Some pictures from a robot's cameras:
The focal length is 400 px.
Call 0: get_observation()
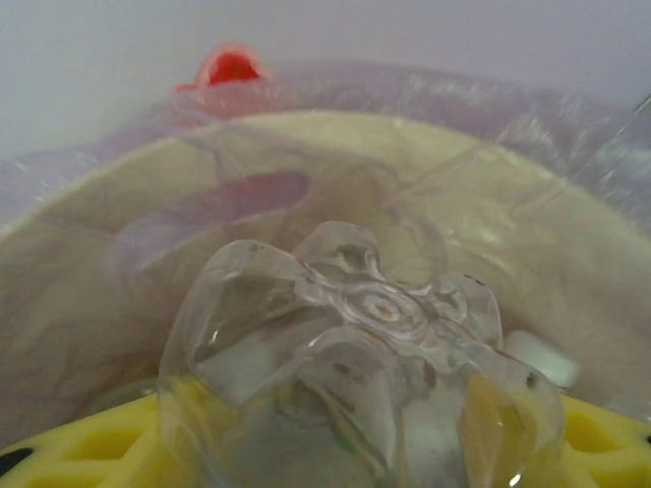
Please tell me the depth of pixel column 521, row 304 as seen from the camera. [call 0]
202 mm

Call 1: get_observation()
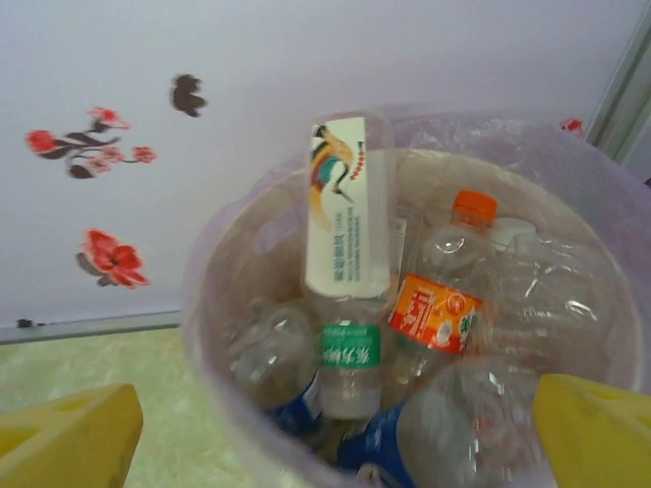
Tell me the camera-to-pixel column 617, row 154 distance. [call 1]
405 mm

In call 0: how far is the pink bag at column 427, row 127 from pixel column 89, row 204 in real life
123 mm

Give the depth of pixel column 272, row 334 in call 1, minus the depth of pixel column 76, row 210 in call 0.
110 mm

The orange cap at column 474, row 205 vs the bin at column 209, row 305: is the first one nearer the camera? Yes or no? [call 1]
no

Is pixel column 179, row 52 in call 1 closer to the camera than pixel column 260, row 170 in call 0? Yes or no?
no

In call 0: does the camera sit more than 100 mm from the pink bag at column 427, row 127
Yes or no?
yes

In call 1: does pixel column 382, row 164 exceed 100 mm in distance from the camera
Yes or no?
yes

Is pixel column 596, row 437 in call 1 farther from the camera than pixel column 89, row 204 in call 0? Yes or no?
no

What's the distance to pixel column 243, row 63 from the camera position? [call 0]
199 mm

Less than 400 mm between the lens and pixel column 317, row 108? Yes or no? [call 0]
yes

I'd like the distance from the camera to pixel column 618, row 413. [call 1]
70 mm

